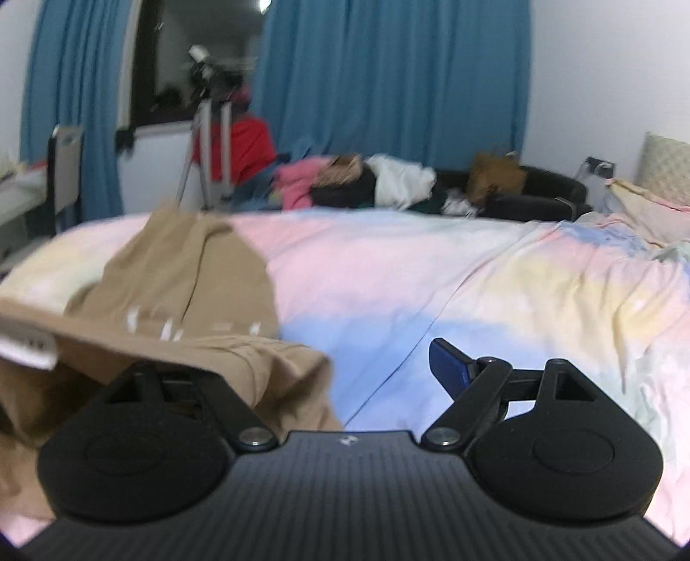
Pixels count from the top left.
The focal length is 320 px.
What's the spatial distance between the spot at pixel (425,30) and the spot at pixel (272,196)?
Options: 0.70 meters | 1.21 meters
1.21 meters
Depth of the spot at pixel (118,80) from the viewer?
Options: 0.62 meters | 1.08 meters
1.08 meters
Seen from the camera, which is farther off, the spot at pixel (406,474) or the spot at pixel (396,407)?
Options: the spot at pixel (406,474) | the spot at pixel (396,407)
the spot at pixel (396,407)
Does the spot at pixel (272,196) sit beyond the 3 meters mark from the camera?
Options: Yes | No
No
What depth does the camera see the spot at pixel (425,30) at?
Options: 1.33 meters | 0.63 meters | 2.81 meters | 5.93 meters
1.33 meters
